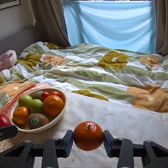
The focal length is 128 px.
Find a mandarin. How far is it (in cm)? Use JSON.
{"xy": [88, 138], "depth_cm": 12.8}
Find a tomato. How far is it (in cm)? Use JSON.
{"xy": [1, 121], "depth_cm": 15.0}
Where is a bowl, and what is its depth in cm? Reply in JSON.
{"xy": [59, 118], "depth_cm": 34.3}
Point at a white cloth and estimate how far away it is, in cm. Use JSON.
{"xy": [136, 127], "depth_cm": 31.8}
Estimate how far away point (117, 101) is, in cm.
66.9
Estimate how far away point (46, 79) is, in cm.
99.5
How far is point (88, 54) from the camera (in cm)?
118.8
